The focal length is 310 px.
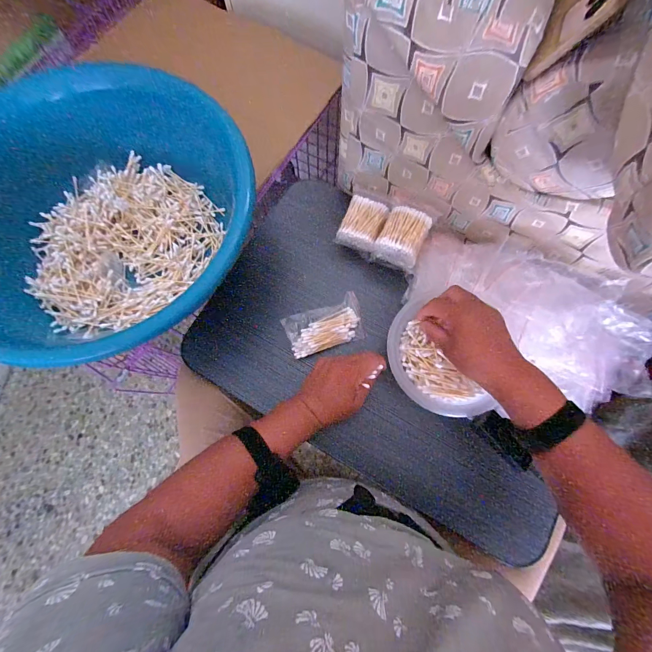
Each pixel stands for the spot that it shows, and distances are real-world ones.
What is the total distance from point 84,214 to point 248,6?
0.545 meters

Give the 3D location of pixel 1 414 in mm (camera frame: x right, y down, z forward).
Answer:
(-890, 243, 847)

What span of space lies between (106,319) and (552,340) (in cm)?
61.8

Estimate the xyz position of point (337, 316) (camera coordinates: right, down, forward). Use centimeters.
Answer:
(1.7, -1.4, 46.3)

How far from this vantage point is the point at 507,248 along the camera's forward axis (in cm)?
45.5

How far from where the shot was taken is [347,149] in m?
0.461

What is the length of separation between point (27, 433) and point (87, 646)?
0.991 meters

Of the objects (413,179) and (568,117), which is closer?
(568,117)

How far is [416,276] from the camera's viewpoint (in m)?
0.491

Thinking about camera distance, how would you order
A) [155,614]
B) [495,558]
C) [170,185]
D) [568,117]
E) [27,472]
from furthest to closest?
1. [27,472]
2. [170,185]
3. [495,558]
4. [568,117]
5. [155,614]

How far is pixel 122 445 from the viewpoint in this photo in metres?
0.869

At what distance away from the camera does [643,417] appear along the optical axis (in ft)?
1.663

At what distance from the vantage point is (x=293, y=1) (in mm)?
602

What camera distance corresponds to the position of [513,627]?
20.9 cm

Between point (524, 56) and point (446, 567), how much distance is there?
1.493 ft

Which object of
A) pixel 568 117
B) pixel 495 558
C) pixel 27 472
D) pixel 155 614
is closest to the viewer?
pixel 155 614

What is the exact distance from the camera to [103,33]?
0.681 m

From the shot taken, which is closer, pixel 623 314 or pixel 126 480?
pixel 623 314

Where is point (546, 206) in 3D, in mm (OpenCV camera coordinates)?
(293, -158, 410)

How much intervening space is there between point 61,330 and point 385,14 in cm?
51.3

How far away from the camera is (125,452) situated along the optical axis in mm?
864

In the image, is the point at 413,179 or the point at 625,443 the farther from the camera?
the point at 625,443

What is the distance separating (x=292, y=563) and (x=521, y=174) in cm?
46.8
